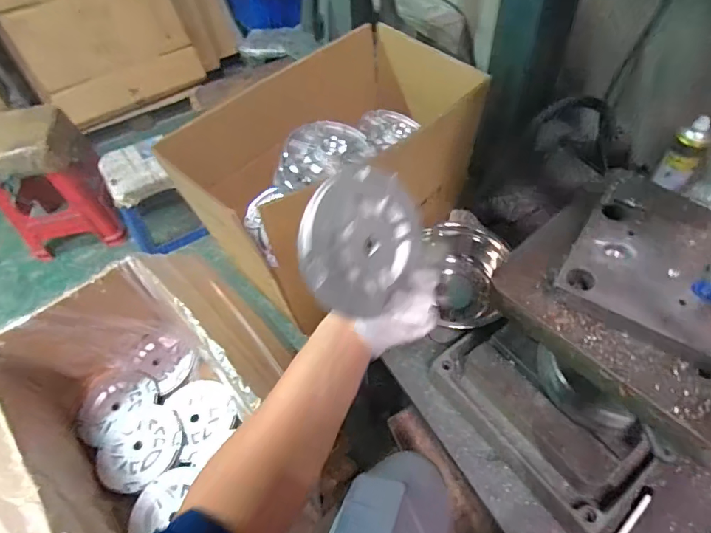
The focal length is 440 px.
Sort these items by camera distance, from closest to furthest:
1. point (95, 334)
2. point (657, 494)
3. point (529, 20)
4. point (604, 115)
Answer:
point (657, 494) < point (529, 20) < point (95, 334) < point (604, 115)

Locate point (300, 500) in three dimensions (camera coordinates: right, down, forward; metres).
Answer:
(-0.048, 0.207, 0.389)

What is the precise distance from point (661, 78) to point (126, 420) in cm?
140.1

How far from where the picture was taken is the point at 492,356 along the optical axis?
66.1 centimetres

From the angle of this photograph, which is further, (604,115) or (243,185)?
(604,115)

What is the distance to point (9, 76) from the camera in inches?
73.02

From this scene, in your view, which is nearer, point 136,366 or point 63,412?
point 63,412

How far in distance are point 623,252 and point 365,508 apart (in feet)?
1.453

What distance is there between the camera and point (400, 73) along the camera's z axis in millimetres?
796

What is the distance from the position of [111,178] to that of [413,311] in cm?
149.1

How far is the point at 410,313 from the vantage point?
43.1cm

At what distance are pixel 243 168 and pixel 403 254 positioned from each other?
0.492 meters

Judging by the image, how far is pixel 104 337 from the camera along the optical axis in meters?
0.819

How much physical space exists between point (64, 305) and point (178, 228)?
1.206 metres

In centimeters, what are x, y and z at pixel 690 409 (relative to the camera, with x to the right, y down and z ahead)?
(28.3, 12.1, 35.4)

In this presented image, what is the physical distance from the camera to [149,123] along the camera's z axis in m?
2.097

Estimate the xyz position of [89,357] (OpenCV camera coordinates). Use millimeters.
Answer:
(-477, 164, 809)

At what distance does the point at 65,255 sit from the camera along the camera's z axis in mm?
1802

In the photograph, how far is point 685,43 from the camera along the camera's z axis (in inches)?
38.73

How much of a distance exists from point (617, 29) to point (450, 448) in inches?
43.98

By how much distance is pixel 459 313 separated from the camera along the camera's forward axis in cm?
80.6

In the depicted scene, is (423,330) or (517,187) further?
(517,187)

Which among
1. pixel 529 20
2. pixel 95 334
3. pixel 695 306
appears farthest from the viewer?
pixel 95 334
